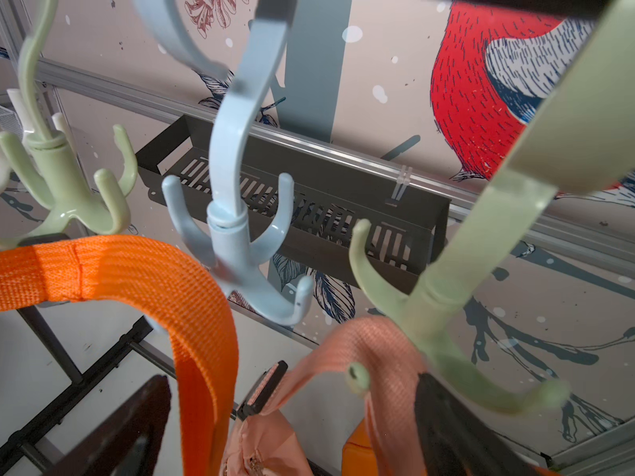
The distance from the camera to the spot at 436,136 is 14.6 inches.
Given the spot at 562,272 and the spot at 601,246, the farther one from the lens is the spot at 562,272.
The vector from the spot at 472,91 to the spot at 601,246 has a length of 8.6 inches.
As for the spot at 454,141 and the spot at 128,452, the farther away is the spot at 454,141.
